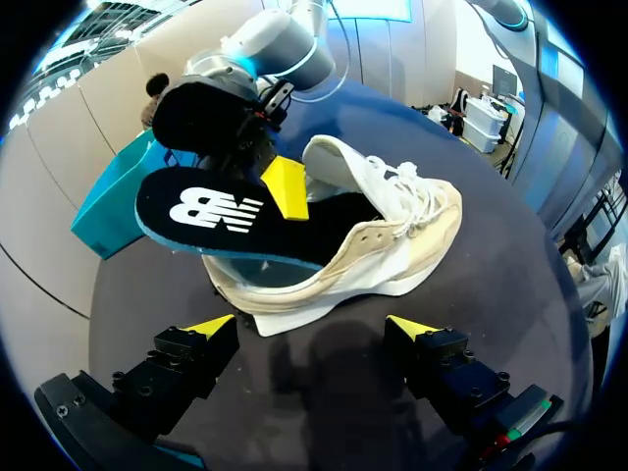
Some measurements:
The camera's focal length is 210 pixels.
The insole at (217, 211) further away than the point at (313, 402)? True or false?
false
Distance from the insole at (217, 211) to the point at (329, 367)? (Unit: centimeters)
~17.3 centimeters
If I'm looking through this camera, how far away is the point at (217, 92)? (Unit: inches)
~4.7 inches
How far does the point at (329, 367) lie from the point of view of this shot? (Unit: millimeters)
~177 millimeters
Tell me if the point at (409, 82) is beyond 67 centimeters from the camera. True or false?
true
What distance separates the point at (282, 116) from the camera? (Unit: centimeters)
~15.8 centimeters
